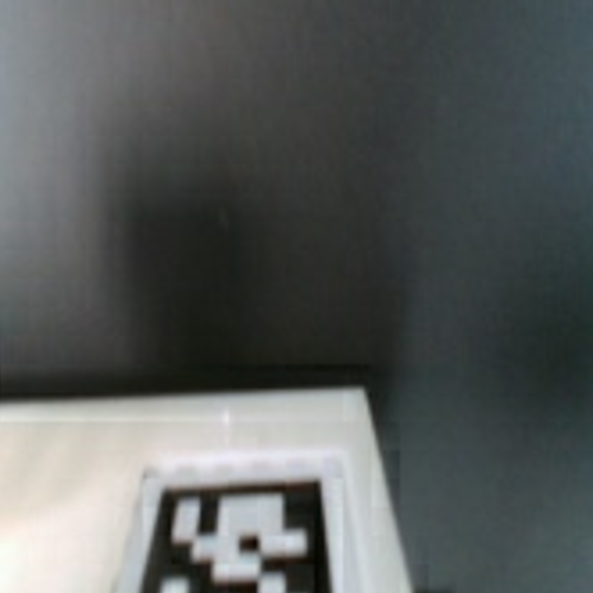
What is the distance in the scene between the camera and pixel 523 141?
89 millimetres

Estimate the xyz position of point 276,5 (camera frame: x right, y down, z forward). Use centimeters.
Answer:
(-0.3, -2.4, 8.5)

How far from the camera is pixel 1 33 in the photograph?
0.085 meters

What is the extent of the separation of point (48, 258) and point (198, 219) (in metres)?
0.024

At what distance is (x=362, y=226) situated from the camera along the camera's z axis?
0.090 metres

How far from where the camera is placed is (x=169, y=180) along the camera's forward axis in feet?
0.291

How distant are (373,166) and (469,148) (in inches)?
0.59

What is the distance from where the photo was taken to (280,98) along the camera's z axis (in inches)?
3.43

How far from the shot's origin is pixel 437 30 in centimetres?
8.6

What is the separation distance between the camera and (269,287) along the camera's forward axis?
0.092 m

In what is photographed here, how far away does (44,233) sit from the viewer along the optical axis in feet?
0.294

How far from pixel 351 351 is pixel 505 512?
0.032 metres

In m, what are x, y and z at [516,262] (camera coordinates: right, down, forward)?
(0.035, -0.003, 0.092)

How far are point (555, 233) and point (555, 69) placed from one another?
1.4 centimetres

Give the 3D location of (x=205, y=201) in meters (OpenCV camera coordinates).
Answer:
(-0.014, -0.008, 0.089)

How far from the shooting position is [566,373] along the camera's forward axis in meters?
0.095

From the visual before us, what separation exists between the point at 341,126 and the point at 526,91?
2.9cm
